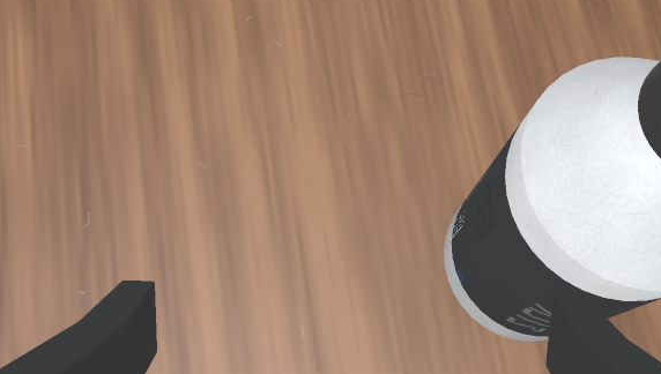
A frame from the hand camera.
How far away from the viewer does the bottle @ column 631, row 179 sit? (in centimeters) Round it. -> 16 centimeters.
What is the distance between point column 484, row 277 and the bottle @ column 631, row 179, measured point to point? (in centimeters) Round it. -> 8 centimeters.
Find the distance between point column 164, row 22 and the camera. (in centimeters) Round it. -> 30 centimeters.
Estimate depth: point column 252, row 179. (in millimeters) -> 285 millimeters.
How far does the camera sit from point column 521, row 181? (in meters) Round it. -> 0.18 meters.
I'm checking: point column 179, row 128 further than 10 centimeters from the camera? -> Yes.
